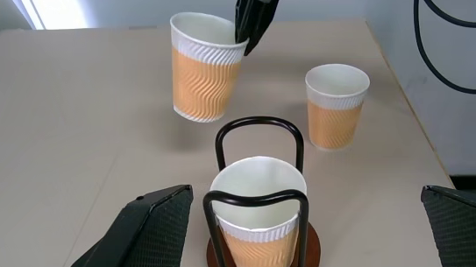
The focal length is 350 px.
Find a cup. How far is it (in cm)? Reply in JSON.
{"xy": [208, 56], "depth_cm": 30.4}
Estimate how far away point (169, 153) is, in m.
0.414
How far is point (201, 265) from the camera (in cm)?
31.3
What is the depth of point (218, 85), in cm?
33.0
